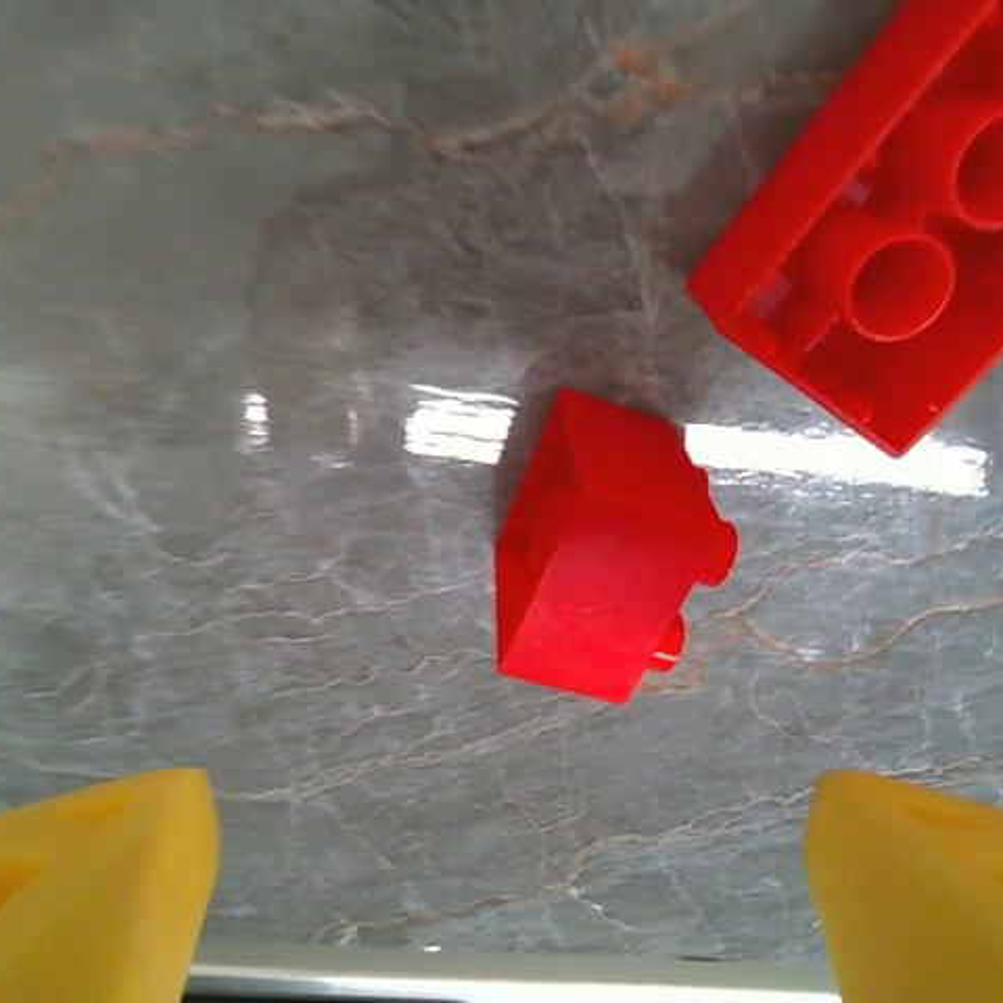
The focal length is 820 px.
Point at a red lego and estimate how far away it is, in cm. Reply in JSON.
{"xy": [613, 527], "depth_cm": 10.1}
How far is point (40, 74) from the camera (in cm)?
10.4
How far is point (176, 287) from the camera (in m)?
0.117
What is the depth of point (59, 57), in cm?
10.3
